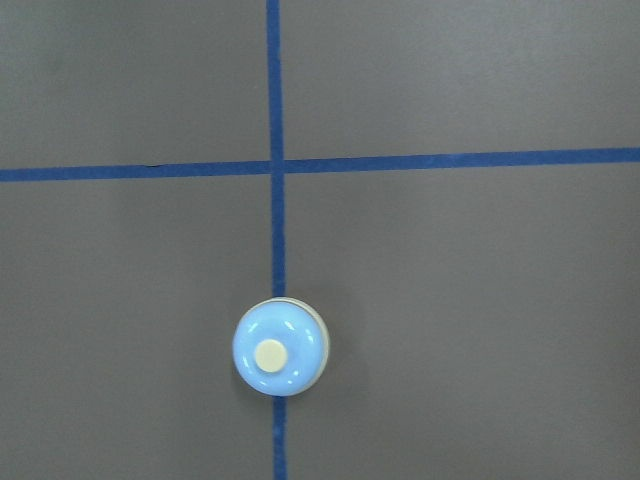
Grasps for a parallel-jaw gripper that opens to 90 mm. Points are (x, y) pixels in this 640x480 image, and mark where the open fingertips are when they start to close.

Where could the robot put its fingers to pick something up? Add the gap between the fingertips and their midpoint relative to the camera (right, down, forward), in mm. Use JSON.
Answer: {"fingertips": [[245, 295], [323, 394]], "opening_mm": 84, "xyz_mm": [-24, 71, 311]}

